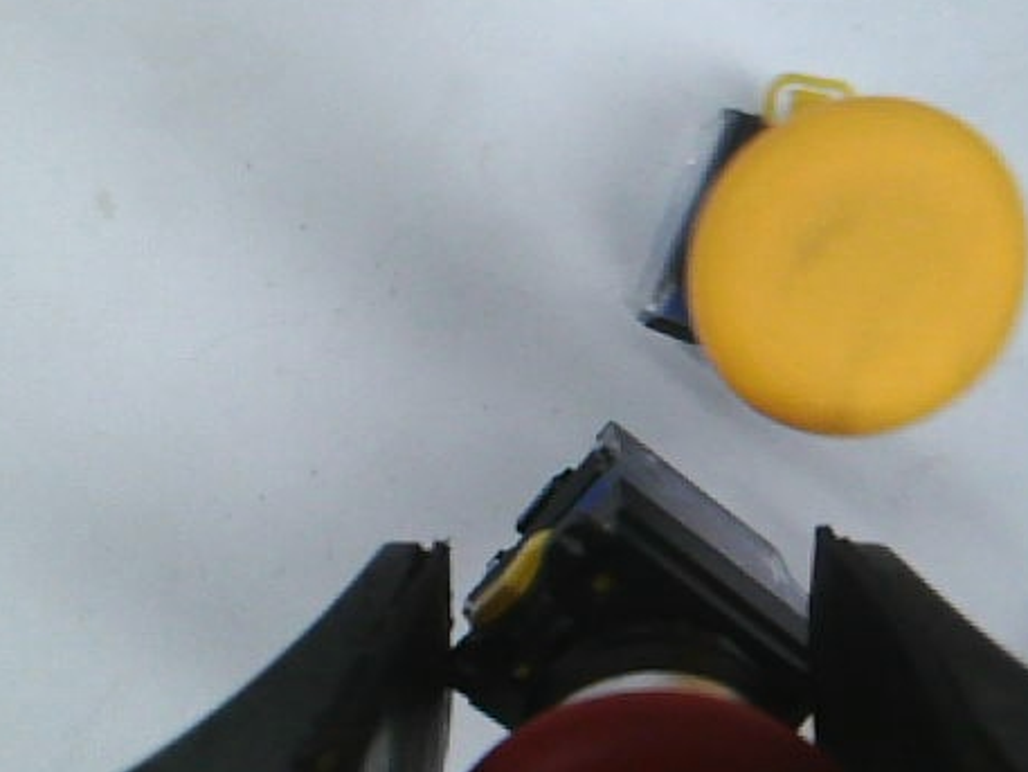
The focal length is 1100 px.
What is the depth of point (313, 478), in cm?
19.2
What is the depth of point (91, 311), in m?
0.184
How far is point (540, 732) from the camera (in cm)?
9.6
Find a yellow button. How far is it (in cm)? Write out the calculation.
Pixel: (860, 237)
Edges: (689, 265), (1026, 265)
Span in the image = 1026 − 689 = 337 px
Real span ≈ 3.6 cm
Distance from the camera = focal length × real span ÷ span in the image = 1100 × 3.6 ÷ 337 = 11.8 cm
